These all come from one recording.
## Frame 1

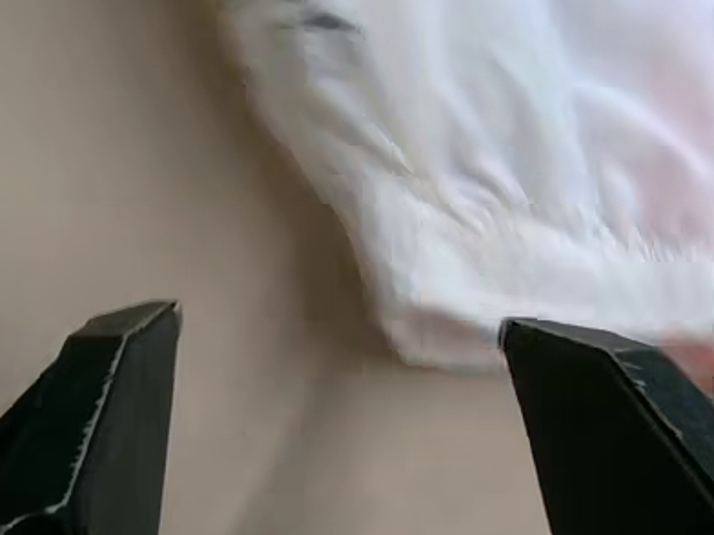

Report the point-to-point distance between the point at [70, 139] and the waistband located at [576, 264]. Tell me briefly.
Roughly 9.9 cm in a straight line.
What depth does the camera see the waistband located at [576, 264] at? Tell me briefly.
The depth is 14.9 cm.
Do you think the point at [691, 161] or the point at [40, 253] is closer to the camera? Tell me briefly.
The point at [40, 253], I think.
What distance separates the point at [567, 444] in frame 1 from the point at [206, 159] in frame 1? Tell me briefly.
Roughly 7.4 cm in a straight line.
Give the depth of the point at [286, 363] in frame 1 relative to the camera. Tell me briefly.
The depth is 12.7 cm.
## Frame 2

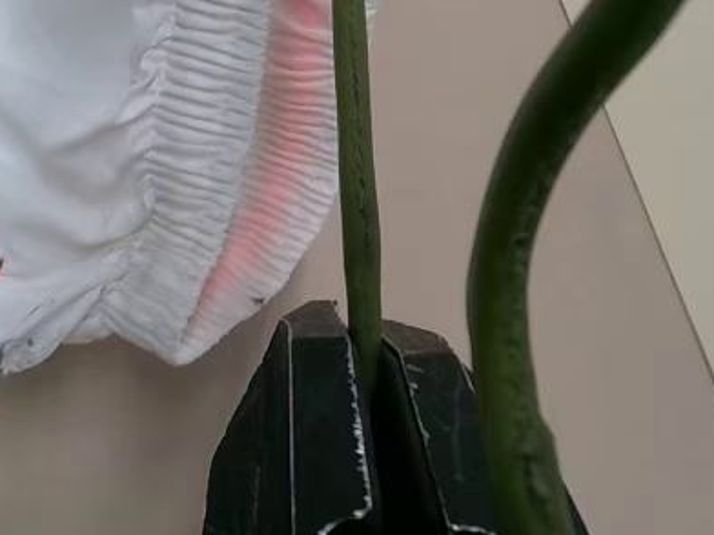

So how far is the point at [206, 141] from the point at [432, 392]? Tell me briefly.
Looks like 8.0 cm.
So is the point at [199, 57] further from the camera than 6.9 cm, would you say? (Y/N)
Y
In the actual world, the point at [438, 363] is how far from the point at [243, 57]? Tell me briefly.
7.8 cm or so.
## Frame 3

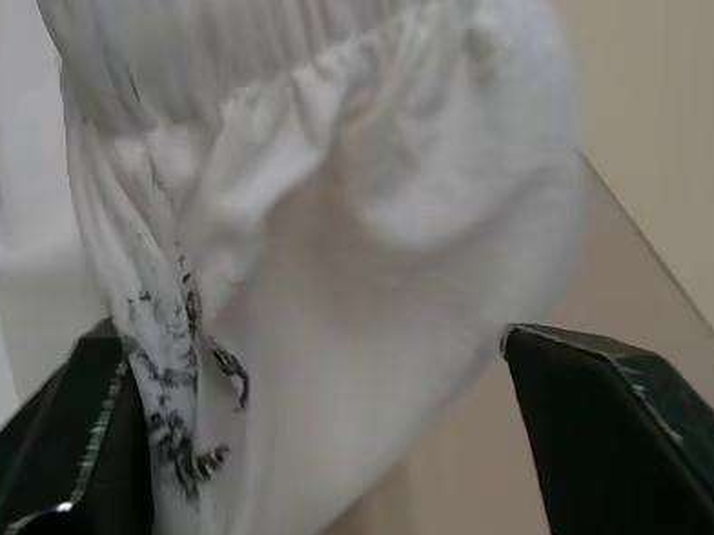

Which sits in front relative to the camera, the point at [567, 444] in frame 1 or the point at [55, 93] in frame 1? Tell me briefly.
The point at [567, 444] in frame 1 is closer.
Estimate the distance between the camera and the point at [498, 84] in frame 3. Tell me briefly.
9.3 cm from the camera.
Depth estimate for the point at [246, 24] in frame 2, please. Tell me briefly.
It's 12.6 cm away.
